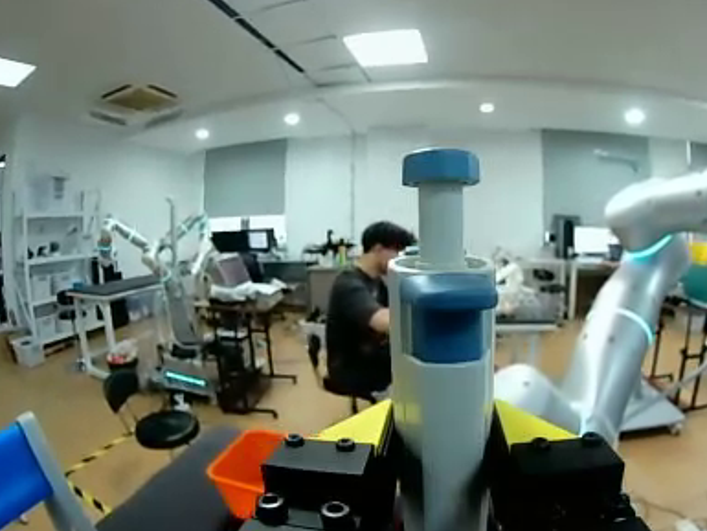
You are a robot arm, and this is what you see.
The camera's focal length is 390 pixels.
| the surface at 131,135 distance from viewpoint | 4.35m |
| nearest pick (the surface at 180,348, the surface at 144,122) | the surface at 180,348 |
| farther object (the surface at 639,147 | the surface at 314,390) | the surface at 639,147 |
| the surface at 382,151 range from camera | 5.22m |
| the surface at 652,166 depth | 4.27m |
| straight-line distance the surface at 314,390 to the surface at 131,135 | 4.05m |
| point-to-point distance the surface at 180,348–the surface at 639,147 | 6.03m |
